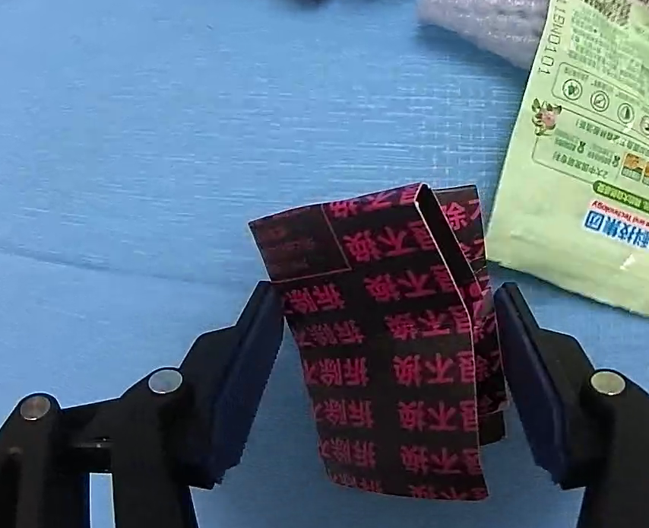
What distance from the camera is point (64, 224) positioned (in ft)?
0.55

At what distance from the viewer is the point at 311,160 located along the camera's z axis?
15.1cm

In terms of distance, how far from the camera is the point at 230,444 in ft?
0.27

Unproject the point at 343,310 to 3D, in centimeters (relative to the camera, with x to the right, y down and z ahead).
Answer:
(0.4, 1.1, 11.0)

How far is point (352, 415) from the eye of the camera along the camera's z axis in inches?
4.58

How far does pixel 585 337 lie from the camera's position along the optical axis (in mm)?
130

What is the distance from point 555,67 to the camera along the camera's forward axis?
0.11m

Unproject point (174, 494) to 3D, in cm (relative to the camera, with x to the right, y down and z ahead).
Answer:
(-2.2, 3.4, 5.9)

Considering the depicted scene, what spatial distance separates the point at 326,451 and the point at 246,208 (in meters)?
0.08

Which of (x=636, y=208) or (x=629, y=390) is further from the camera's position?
(x=636, y=208)

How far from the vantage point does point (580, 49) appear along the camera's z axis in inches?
4.24

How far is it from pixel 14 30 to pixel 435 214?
9.43 inches

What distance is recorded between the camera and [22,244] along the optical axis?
17.3 cm

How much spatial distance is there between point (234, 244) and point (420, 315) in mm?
76

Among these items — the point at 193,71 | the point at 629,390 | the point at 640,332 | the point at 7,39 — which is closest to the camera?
the point at 629,390

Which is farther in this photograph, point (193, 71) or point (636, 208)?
point (193, 71)

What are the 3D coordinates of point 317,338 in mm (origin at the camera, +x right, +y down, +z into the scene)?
(-2, 19, 119)

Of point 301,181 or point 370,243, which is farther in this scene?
point 301,181

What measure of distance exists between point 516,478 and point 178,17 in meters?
0.21

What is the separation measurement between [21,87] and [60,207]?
72mm

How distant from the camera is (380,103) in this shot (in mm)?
148

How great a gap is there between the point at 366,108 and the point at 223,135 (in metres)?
0.05

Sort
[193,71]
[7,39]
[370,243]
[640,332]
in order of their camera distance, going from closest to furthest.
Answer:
1. [370,243]
2. [640,332]
3. [193,71]
4. [7,39]
